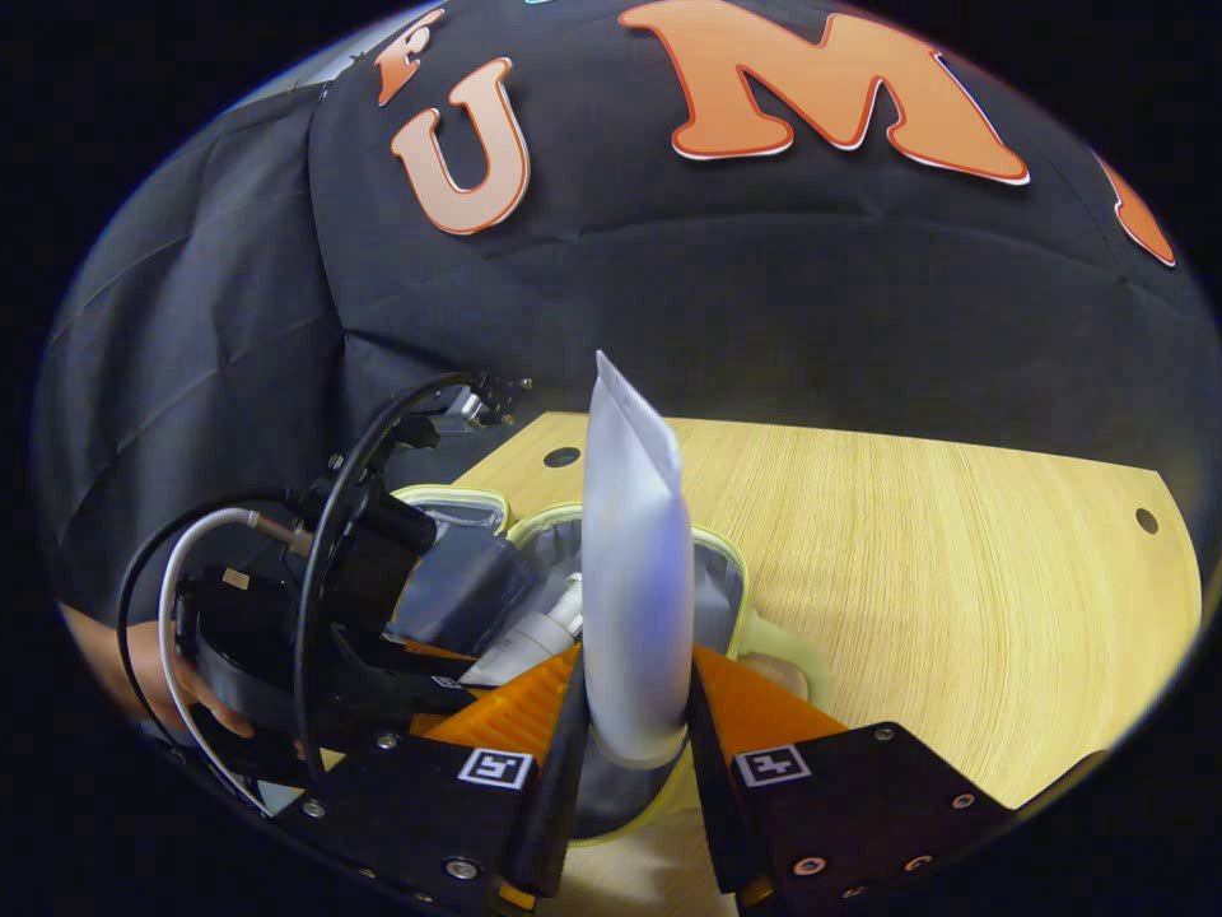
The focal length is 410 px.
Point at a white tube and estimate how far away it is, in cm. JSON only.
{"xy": [634, 559], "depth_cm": 9.2}
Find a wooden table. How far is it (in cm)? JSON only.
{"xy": [954, 573], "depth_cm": 25.1}
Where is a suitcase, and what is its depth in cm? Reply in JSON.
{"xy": [726, 573], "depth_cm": 27.3}
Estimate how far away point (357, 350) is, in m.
0.62
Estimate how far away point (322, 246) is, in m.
0.49
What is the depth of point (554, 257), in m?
0.42
